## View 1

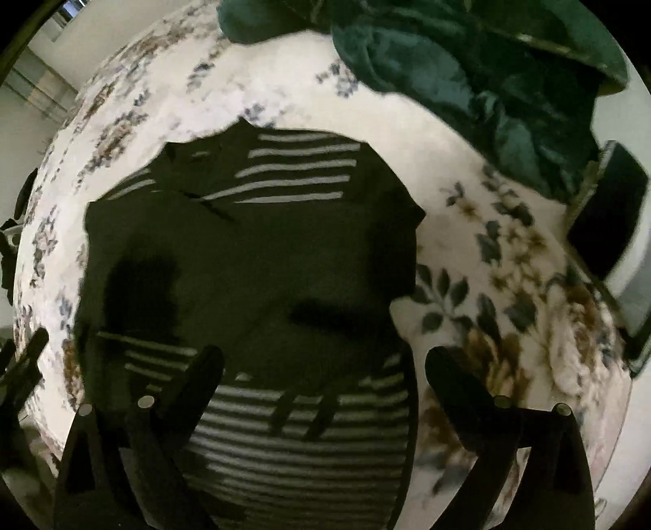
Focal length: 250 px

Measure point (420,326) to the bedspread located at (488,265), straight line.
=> ~105 millimetres
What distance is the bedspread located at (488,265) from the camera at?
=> ~232 millimetres
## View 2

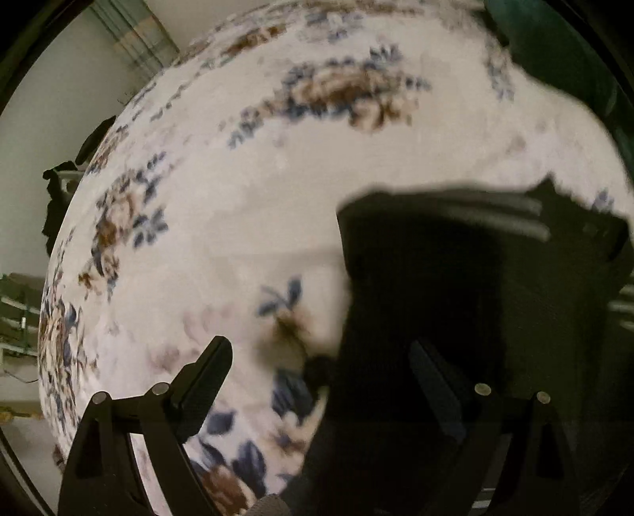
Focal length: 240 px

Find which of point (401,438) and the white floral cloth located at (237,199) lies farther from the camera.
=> the white floral cloth located at (237,199)
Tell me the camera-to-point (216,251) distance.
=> ~174 millimetres
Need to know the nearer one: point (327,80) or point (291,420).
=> point (291,420)
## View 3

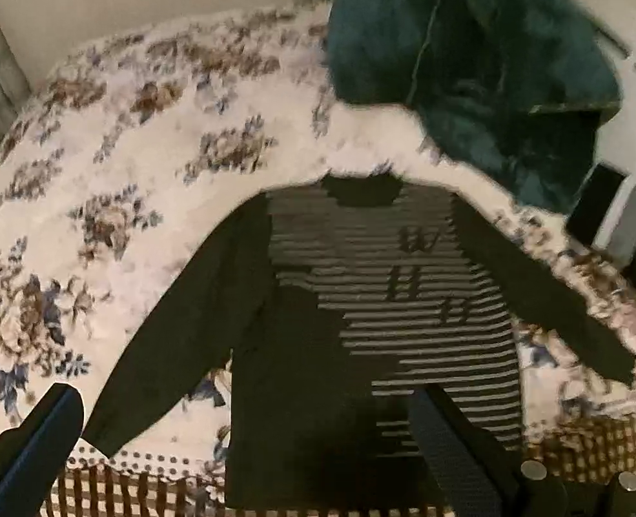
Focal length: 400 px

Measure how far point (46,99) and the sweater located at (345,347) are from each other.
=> ~1215 millimetres
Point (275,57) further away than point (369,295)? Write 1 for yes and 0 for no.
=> 1
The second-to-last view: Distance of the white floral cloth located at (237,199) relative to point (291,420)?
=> ~167 millimetres
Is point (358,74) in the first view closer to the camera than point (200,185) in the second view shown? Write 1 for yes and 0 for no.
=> 0
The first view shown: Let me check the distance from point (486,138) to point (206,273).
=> ~387 millimetres
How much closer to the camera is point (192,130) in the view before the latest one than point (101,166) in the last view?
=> 569 millimetres
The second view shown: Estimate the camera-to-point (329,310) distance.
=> ~143 millimetres
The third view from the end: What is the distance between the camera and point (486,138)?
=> ~240 millimetres
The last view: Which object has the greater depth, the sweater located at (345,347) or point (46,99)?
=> point (46,99)
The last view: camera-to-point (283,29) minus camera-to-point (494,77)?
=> ~310 millimetres
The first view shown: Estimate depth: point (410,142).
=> ~261 millimetres
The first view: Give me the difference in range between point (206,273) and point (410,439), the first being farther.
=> ~42 millimetres
